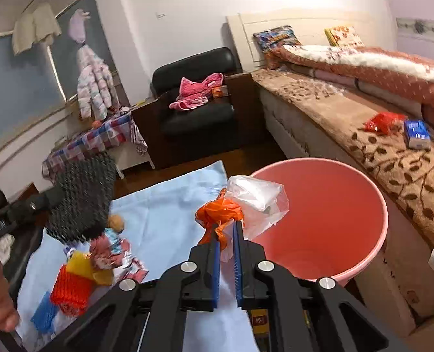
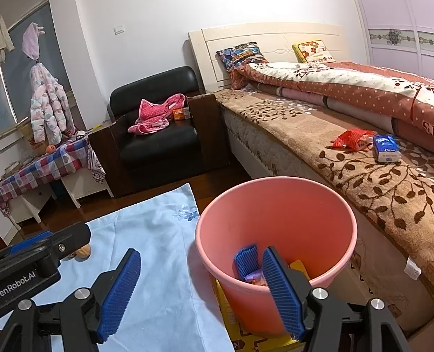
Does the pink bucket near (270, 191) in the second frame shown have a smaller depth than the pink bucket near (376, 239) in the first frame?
no

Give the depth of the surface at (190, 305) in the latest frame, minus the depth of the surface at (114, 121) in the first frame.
-118.0 cm

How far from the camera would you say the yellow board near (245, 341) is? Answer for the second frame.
32.0 cm

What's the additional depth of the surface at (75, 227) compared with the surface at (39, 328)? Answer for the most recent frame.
8.5 cm

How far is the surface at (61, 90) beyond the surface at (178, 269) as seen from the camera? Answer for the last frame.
116.3 cm

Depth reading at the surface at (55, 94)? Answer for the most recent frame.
140.0 cm

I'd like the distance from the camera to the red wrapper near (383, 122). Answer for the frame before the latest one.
31.3 cm

